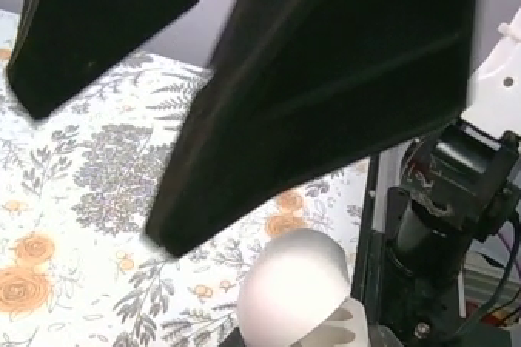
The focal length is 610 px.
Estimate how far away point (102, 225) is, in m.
0.483
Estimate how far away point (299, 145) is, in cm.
13.6
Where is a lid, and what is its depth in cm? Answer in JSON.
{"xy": [295, 286], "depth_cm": 11.2}
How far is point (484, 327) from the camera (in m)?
0.508
